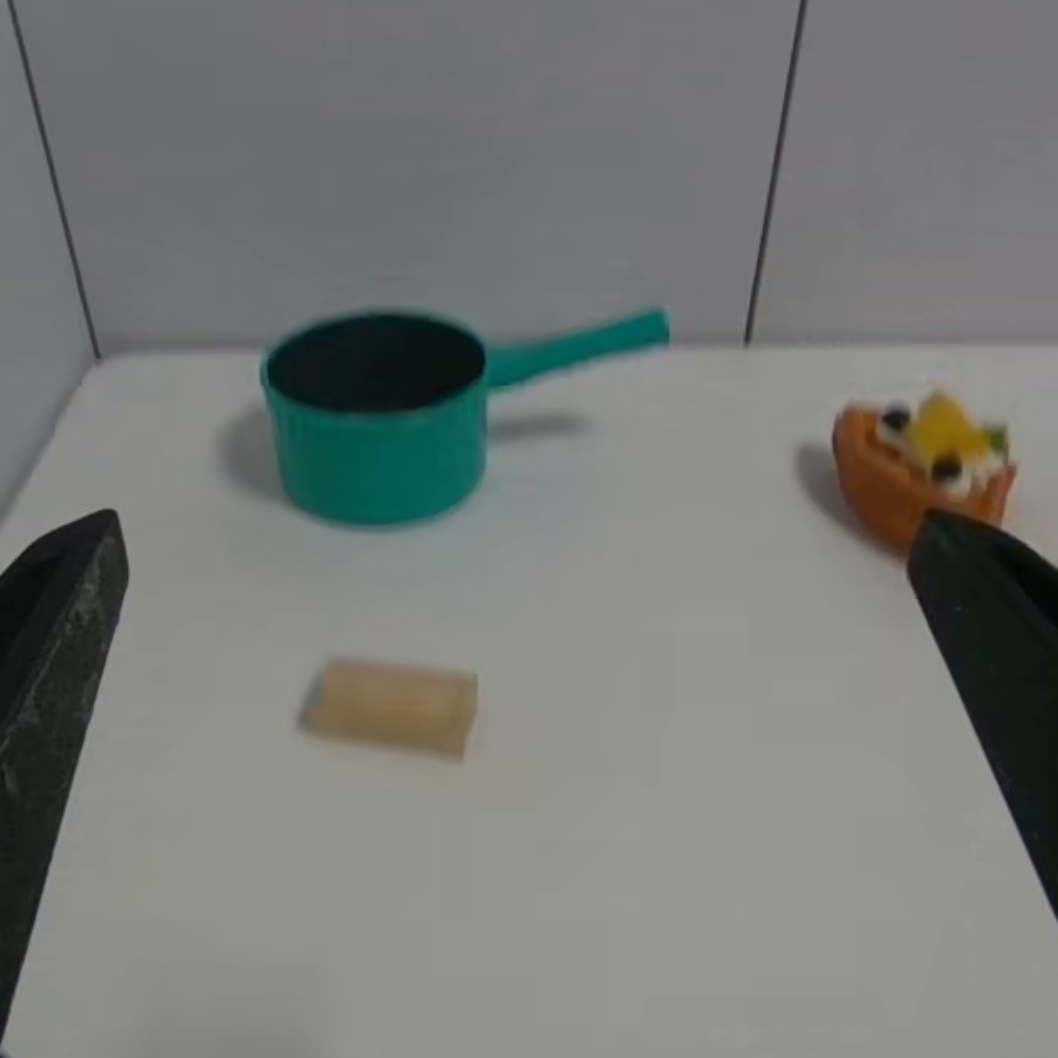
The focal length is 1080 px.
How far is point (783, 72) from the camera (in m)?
0.55
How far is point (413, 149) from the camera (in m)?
0.59
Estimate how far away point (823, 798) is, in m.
0.39
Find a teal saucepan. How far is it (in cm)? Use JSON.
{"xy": [381, 381], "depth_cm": 58.1}
